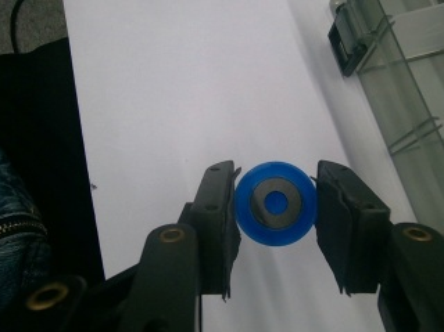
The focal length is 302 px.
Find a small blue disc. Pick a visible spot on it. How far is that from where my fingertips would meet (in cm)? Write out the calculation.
Where the fingertips would meet: pixel (272, 189), depth ≈ 11.2 cm
Small blue disc: pixel (261, 231), depth ≈ 8.6 cm
Ahead = object depth − fingertip depth = 8.6 − 11.2 = -2.6 cm
Right of the fingertips ≈ -0.5 cm
Down from the fingertips ≈ 1.0 cm
Total distance = √(ahead² + right² + down²) = √((-2.6)² + (-0.5)² + 1.0²) = 2.8 cm
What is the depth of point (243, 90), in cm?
16.1
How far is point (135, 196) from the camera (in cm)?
14.6
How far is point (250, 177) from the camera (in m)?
0.088
